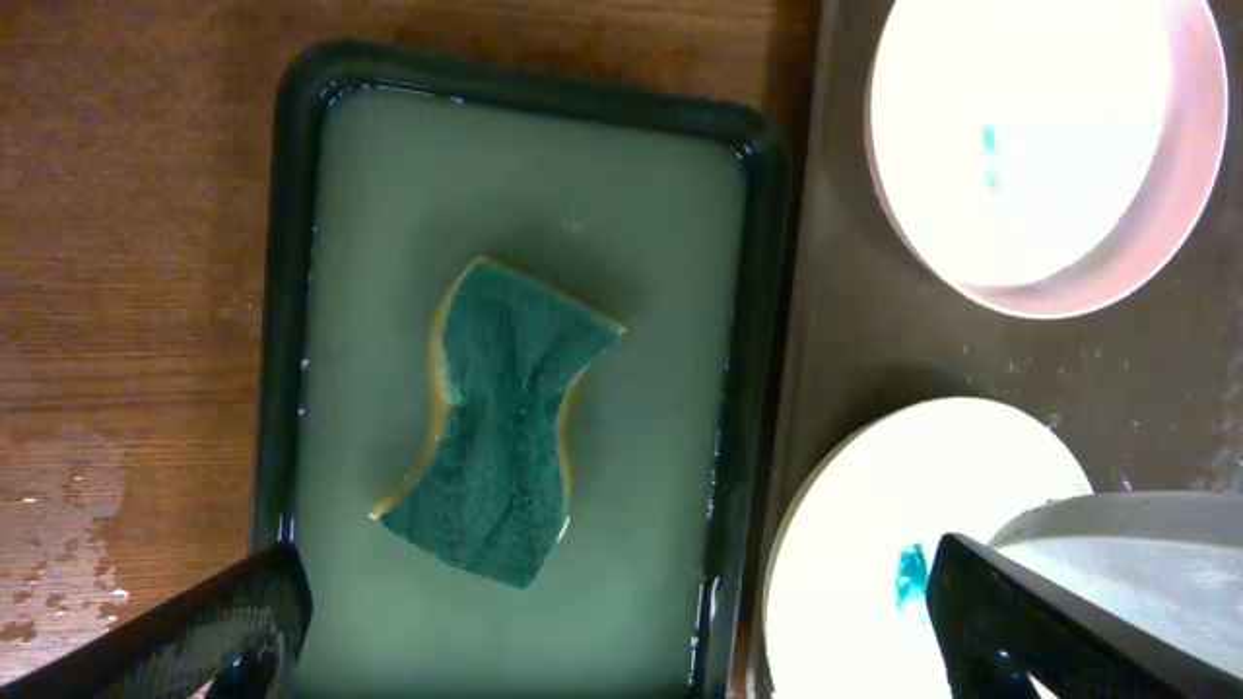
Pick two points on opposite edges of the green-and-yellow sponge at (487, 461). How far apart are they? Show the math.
Real span ≈ 11.5 cm
Edges: (454, 565), (543, 285)
Span in pixels = √((543 − 454)² + (565 − 285)²) = 294 px
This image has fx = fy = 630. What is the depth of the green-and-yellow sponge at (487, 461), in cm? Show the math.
Depth = focal length × real span / span in pixels = 630 × 11.5 / 294 = 24.6 cm
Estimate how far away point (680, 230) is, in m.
0.278
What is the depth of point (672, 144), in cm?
27.5
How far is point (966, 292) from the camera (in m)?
0.302
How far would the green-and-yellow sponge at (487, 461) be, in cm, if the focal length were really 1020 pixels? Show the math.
Depth = focal length × real span / span in pixels = 1020 × 11.5 / 294 = 39.9 cm
